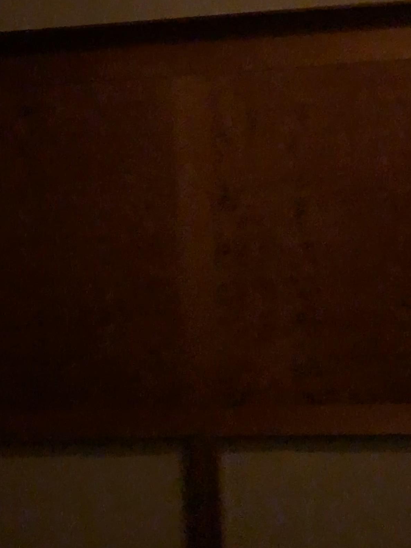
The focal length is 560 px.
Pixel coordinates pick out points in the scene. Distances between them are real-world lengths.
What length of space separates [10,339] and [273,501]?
3.42ft

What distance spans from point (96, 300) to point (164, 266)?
0.84 feet

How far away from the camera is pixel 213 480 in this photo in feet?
6.13

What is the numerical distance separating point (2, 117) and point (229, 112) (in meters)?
0.77

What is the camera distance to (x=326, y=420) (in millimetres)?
1815

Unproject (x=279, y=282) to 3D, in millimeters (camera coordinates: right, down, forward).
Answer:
(243, 26, 1829)

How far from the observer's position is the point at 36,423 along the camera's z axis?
189 cm

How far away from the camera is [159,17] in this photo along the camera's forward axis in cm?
187

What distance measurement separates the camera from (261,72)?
1829 mm

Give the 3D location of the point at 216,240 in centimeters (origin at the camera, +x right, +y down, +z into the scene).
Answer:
(4, -11, 184)

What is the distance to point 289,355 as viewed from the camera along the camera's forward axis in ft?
5.99

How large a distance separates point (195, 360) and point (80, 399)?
0.41m

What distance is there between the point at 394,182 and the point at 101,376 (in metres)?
1.16

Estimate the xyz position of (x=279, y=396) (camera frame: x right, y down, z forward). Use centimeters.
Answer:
(24, 41, 183)

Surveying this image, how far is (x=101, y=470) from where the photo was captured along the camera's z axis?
1.90 meters

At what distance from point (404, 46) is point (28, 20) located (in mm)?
1259

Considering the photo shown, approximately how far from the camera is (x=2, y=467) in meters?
1.92

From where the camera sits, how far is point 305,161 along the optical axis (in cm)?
182
